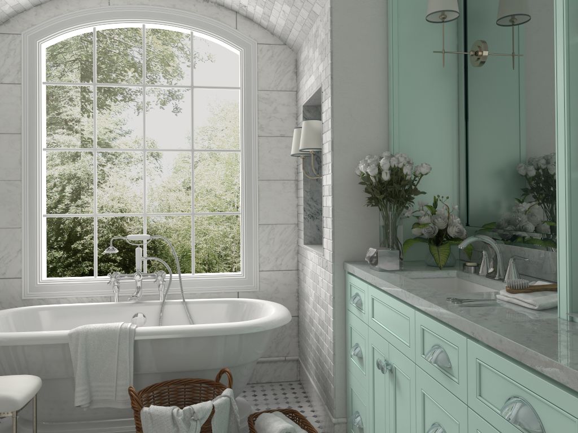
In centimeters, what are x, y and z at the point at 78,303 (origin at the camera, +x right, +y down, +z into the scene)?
(-165, 84, 392)

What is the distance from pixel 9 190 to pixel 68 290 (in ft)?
2.94

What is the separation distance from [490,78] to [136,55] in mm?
7539

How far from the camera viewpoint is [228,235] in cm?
916

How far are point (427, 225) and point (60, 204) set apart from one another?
766 centimetres

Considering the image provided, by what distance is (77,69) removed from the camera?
8792 millimetres

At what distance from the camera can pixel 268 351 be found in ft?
13.6

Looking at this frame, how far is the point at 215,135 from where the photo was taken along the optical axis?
9.14 metres

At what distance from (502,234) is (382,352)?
35.1 inches

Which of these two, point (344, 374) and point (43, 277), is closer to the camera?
point (344, 374)

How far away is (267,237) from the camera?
13.6 ft

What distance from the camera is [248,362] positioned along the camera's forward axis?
3189mm

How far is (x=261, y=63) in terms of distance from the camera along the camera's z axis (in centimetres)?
415

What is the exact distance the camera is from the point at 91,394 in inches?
111

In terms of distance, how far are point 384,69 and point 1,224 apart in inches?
120

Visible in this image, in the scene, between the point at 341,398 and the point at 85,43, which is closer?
the point at 341,398

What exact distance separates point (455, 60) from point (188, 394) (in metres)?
2.55

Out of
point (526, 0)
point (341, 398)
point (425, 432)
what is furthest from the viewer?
point (341, 398)

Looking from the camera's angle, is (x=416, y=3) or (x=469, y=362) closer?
(x=469, y=362)

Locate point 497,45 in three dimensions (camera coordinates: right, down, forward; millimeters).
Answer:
(1106, -794, 2651)

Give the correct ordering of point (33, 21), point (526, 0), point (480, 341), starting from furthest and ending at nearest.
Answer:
point (33, 21) > point (526, 0) > point (480, 341)

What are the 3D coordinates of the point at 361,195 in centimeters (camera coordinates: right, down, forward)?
(44, 0, 302)

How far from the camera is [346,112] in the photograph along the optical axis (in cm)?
301
